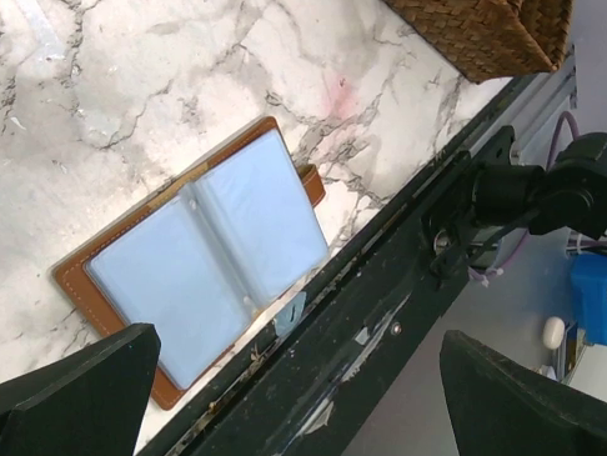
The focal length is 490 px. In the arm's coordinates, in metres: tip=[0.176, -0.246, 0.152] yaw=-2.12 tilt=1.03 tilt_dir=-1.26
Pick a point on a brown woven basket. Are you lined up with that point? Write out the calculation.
Brown woven basket: pixel (498, 25)
Where the gripper would land if lowered vertically: (105, 289)
Error right in the picture ≈ 0.283 m
Error up in the picture ≈ 0.171 m
Picture right, in the arm's axes = (cos(yaw), sin(yaw)) = (cos(-2.12), sin(-2.12)) = (-0.522, -0.853)
Picture up, in the arm's axes = (-sin(yaw), cos(yaw)) = (0.853, -0.522)
Move = error right × picture right + error up × picture up = 0.283 × (-0.522, -0.853) + 0.171 × (0.853, -0.522) = (-0.002, -0.331) m
Goal = tip + move = (0.176, -0.246) + (-0.002, -0.331) = (0.174, -0.577) m
Distance to move = √((-0.002)² + (-0.331)²) = 0.331 m
Lined up (within 0.02 m)? 0.331 ≥ 0.02, so no
